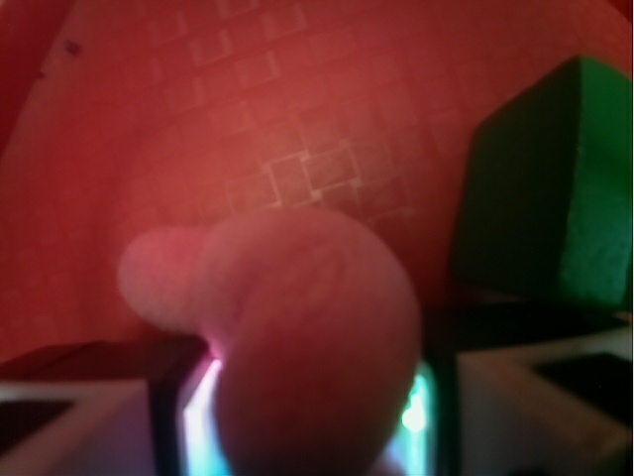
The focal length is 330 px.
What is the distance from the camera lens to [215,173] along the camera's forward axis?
68 millimetres

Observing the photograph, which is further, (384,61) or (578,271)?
(384,61)

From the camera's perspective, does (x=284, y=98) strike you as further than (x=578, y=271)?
Yes

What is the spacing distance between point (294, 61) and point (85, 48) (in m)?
0.048

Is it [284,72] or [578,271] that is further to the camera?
[284,72]

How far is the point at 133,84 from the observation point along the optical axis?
0.069 meters

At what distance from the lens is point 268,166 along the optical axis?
0.221ft

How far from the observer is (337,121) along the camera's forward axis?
0.066 metres

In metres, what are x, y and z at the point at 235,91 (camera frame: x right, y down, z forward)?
(-0.014, -0.032, 0.067)

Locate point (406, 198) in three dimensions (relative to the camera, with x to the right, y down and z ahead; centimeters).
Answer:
(2.1, -0.9, 6.6)

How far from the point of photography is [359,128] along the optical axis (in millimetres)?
66

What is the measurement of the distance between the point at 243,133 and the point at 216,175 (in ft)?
0.034

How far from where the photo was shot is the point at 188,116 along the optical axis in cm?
6.8

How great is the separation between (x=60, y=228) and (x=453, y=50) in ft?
0.306

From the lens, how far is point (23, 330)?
2.85 inches

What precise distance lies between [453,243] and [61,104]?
3.57 inches

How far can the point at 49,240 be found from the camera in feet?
0.233

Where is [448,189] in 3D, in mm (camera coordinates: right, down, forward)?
(30, -11, 65)

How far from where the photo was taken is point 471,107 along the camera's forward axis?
64 mm

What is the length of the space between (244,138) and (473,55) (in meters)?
0.050

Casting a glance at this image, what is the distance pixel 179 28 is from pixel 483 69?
0.065 m
